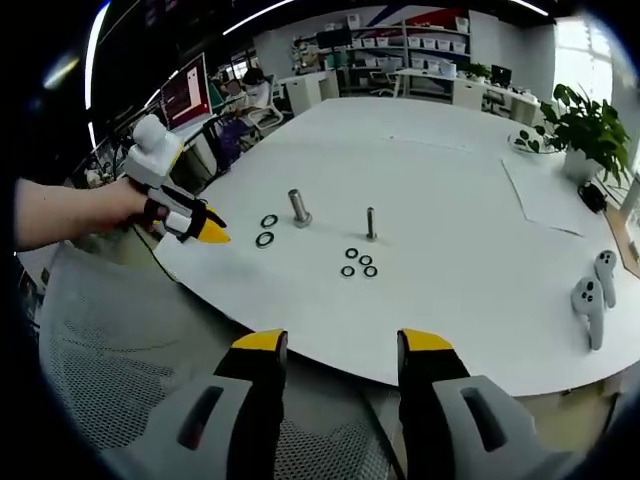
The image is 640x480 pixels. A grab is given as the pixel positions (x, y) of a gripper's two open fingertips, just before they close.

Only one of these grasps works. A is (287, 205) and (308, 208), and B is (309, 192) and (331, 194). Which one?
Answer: A

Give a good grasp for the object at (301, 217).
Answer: [[281, 213], [315, 201]]

